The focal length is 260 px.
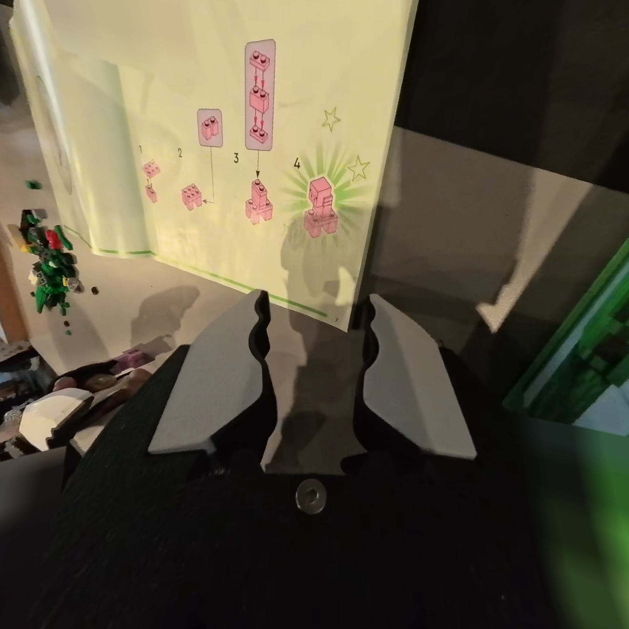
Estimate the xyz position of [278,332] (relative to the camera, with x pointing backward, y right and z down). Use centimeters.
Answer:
(-18.9, -2.5, 1.3)

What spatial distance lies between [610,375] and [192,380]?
0.11 m

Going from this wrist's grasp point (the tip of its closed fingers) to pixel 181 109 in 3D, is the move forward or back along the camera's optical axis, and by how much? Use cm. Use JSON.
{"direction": "forward", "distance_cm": 2.2}

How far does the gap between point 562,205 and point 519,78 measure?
4.7cm

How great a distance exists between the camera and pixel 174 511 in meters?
0.05

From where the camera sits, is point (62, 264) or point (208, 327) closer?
point (208, 327)

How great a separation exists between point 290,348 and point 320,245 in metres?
0.08

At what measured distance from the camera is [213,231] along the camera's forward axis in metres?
0.19

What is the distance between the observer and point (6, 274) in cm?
50.8

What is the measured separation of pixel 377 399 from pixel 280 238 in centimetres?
11.8

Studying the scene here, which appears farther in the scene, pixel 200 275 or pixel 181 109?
pixel 200 275

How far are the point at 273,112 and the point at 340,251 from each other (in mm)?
80

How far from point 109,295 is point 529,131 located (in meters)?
0.39

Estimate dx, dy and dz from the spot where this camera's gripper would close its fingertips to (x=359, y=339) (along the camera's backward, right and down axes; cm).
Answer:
(-1.3, 2.7, 2.5)

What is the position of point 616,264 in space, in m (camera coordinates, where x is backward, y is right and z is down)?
(-0.085, 0.097, -0.016)

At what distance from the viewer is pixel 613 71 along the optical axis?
8.1cm

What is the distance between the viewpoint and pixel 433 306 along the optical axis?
0.425 ft

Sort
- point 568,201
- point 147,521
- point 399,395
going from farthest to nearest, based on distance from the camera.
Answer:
point 568,201 → point 399,395 → point 147,521

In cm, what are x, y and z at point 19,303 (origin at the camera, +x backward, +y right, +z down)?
(-53.4, -59.7, -2.3)

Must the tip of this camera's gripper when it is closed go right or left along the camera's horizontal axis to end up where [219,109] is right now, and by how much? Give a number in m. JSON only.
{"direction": "left", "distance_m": 0.055}

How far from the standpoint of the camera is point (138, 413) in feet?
0.22

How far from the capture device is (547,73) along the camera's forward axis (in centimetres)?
8.8

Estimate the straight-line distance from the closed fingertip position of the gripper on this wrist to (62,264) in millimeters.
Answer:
384

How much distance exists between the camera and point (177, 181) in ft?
0.62

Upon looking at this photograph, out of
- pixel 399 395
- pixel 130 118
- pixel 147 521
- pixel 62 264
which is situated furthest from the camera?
pixel 62 264

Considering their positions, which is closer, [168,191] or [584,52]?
[584,52]

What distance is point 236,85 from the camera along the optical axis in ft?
0.47
